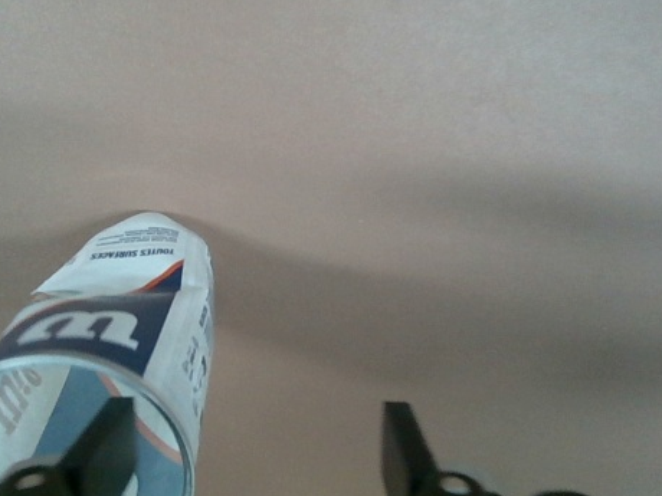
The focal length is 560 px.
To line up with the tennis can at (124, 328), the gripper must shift left.
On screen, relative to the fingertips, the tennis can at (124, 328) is higher.
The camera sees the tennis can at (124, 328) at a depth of 0.17m.
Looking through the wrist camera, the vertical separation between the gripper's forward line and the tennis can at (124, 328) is 0.03m up.
